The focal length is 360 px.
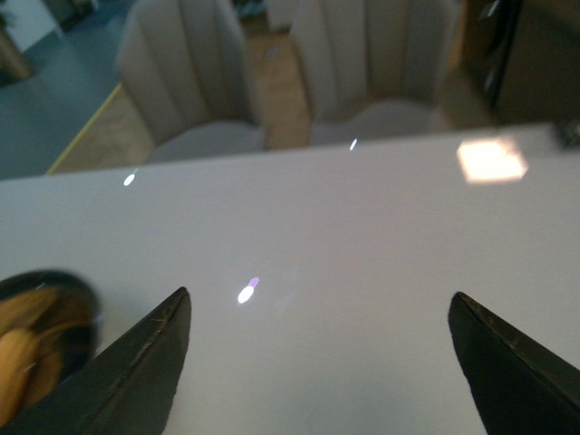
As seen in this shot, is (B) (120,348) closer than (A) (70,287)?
Yes

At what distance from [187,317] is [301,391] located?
350 millimetres

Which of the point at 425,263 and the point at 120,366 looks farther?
the point at 425,263

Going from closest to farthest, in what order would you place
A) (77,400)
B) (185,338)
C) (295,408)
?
1. (77,400)
2. (185,338)
3. (295,408)

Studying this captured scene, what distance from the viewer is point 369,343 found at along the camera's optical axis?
42.9cm

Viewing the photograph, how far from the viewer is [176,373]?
0.291ft

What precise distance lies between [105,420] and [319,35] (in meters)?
1.111

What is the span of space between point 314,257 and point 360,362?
6.65 inches

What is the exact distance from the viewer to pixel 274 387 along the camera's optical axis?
0.409 meters

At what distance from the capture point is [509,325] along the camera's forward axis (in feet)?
0.274

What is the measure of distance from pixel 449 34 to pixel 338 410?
1.010 meters

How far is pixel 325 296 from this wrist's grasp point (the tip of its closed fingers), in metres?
0.396

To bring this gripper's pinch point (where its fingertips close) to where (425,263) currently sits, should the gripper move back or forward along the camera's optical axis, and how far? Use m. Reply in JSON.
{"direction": "forward", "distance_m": 0.396}

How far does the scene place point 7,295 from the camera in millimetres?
413

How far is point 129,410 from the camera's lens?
6.8 centimetres

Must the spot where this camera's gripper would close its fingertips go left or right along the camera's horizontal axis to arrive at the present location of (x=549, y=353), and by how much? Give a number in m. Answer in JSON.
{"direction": "right", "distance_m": 0.046}

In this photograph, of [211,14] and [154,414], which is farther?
[211,14]

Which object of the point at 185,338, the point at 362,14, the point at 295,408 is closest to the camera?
the point at 185,338

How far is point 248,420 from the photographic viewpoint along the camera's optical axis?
0.389 metres

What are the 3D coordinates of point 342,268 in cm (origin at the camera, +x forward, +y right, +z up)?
(51.5, 7.4, -6.7)

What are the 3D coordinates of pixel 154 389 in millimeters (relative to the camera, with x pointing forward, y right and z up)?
(78, -29, -36)

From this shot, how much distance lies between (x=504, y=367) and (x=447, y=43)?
1.126 m

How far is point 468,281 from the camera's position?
46.5cm

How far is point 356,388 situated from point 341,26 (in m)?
0.967

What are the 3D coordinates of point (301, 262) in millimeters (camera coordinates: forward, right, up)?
(536, 16, -60)

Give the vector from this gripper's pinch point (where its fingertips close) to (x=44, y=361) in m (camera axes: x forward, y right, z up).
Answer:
(0.334, -0.306, -0.147)

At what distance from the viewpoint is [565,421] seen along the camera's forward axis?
0.063 metres
